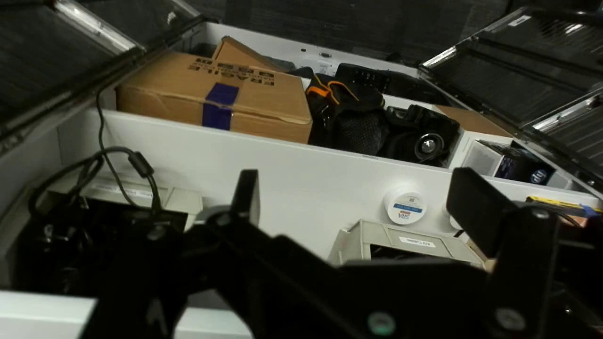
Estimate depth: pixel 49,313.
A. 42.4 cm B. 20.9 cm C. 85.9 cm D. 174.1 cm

B

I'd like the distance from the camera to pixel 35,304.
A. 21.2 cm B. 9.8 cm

A

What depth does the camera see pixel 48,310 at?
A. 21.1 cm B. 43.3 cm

A

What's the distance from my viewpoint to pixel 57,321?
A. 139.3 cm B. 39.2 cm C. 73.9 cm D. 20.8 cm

D

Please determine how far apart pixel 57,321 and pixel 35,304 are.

1.9 cm

